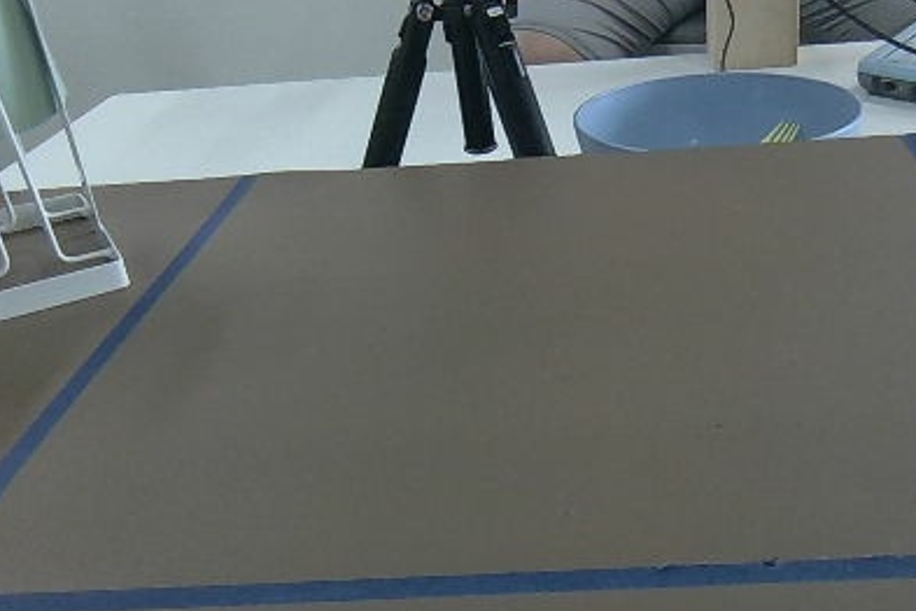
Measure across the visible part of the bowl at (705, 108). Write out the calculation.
Real size ≈ 19.6 cm
Opposite edges: (573, 119), (857, 98)
Size in the image = sqrt((857 - 573)^2 + (119 - 98)^2) = 285 px
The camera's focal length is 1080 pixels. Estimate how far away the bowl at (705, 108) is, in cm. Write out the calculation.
Distance from the camera = focal length * real size / size in the image = 1080 * 19.6 / 285 = 74.3 cm
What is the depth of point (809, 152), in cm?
63.8
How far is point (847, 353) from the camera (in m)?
0.43
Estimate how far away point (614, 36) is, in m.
1.37
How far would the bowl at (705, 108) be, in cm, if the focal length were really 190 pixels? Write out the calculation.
Distance from the camera = focal length * real size / size in the image = 190 * 19.6 / 285 = 13.1 cm
